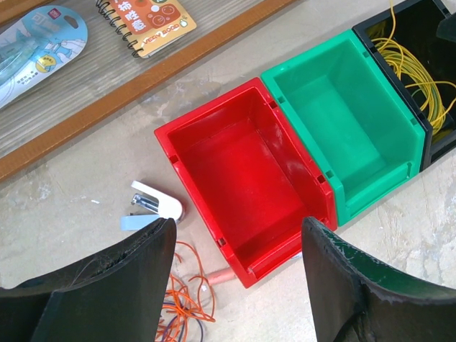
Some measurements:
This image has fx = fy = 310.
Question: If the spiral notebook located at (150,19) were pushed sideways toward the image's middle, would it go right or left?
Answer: right

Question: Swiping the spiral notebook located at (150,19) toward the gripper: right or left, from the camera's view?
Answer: right

